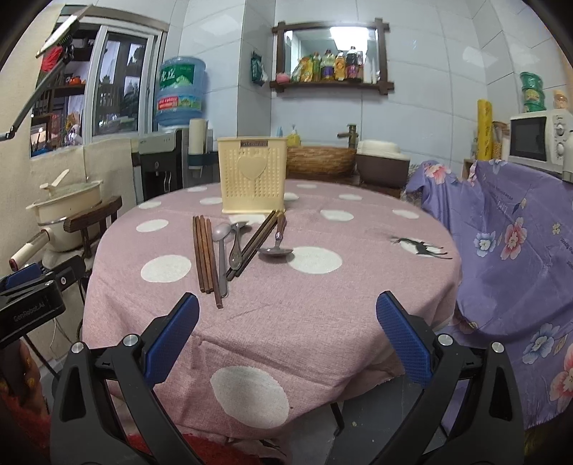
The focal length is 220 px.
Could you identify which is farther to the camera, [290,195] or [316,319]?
[290,195]

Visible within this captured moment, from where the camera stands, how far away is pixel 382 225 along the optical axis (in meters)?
0.399

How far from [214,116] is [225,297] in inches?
44.37

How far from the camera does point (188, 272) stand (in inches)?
9.29

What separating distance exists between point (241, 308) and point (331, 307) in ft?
0.266

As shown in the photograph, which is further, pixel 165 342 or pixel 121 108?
pixel 121 108

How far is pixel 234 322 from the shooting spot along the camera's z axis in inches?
6.64

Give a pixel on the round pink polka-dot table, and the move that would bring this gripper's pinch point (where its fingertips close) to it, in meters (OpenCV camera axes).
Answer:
(358,272), offset (0.082, 0.012, 0.117)

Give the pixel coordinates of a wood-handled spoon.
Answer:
[277,246]

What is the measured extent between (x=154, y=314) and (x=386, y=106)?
4.592 ft

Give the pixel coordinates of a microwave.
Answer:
(537,139)

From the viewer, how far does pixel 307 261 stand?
10.60 inches

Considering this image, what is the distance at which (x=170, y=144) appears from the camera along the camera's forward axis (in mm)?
841

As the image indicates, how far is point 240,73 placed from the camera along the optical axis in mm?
913

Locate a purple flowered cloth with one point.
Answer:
(508, 250)

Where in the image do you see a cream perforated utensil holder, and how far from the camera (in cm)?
[252,175], 41.8 cm

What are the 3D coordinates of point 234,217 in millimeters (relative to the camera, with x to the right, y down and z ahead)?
(-101, -27, 418)

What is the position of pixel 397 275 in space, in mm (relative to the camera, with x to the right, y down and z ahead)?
(131, 53, 235)

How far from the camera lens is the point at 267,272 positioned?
9.62 inches

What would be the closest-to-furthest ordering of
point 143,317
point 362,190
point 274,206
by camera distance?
point 143,317, point 274,206, point 362,190

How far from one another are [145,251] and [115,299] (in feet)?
0.362

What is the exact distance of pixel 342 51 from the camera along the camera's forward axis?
975 millimetres
